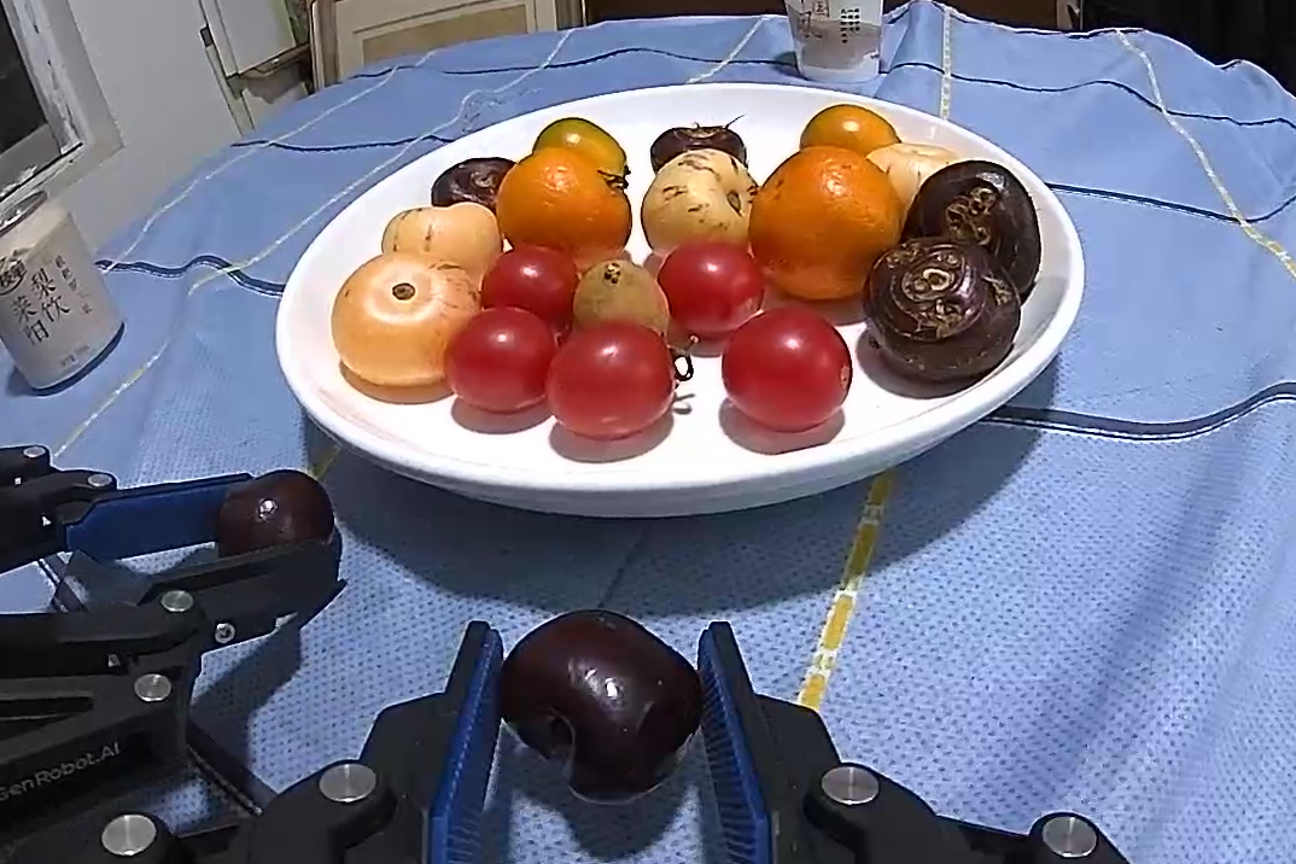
Between the white oval plate and the white drink can near 38,279, the one that lies farther from the camera is the white drink can.
To fit around the tomato near 788,367, the fingers should spread 0.031 m.
From the viewpoint of this photo, the tomato near 788,367 is 0.165 m away.
